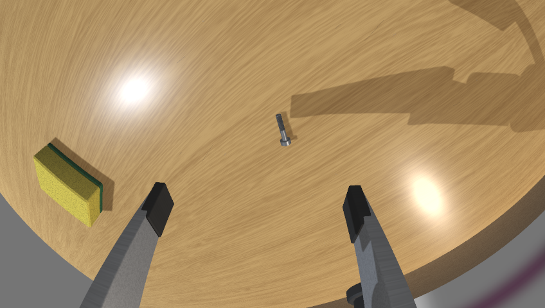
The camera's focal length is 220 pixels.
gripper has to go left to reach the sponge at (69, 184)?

yes

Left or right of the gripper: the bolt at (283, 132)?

Right for the bolt at (283, 132).

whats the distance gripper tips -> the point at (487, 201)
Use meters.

It measures 0.325 m.

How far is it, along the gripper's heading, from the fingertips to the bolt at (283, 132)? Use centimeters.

6.5 cm from the fingertips.

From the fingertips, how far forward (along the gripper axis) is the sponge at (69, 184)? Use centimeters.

Looks like 4.5 cm.

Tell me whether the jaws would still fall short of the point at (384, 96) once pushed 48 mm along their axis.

yes

